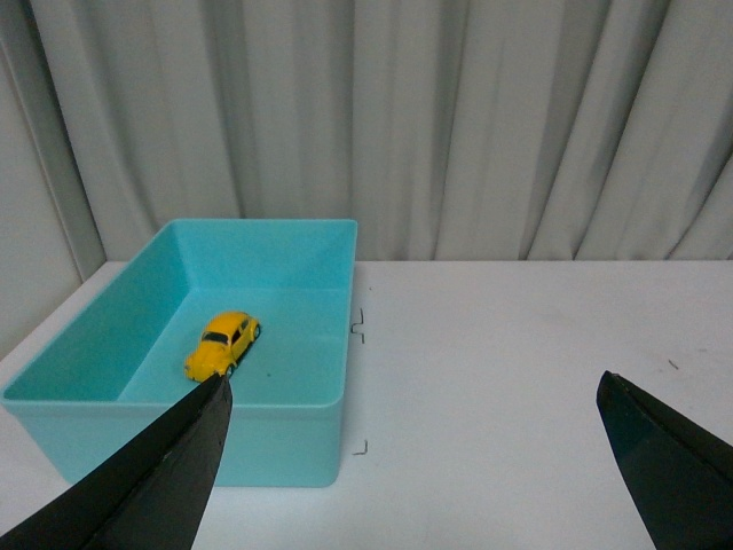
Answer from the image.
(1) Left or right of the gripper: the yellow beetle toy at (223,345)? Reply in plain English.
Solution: With respect to the fingers, the yellow beetle toy at (223,345) is located on the left.
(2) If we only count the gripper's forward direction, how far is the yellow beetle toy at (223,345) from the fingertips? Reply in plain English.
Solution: The forward distance from the fingertips along the tool axis to the yellow beetle toy at (223,345) is 282 millimeters.
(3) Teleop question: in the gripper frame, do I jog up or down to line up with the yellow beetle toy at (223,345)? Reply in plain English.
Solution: In gripper coordinates, pointing straight at the yellow beetle toy at (223,345) requires the gripper to move down.
